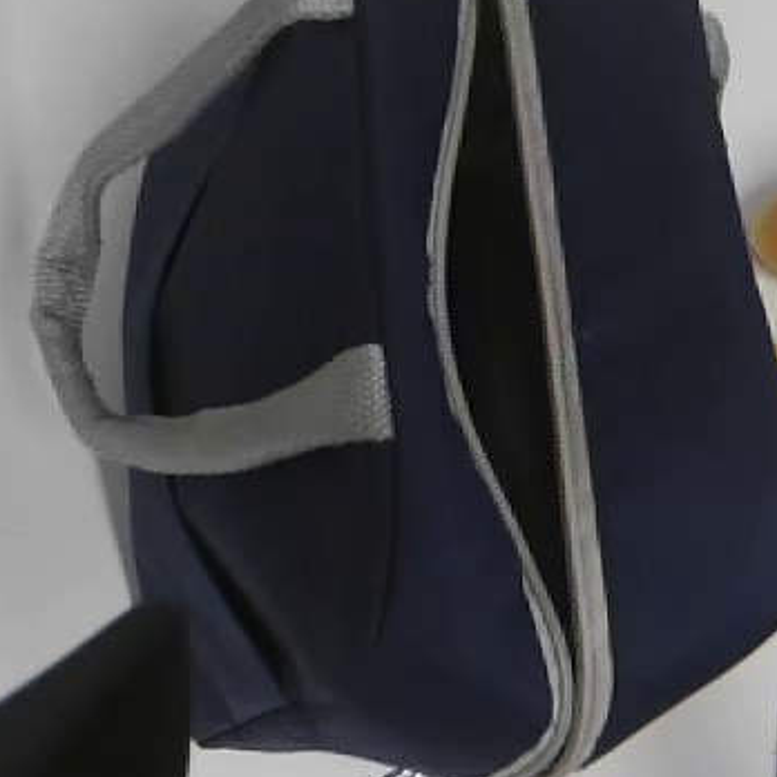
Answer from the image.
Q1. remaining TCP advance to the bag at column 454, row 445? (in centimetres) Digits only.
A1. 9

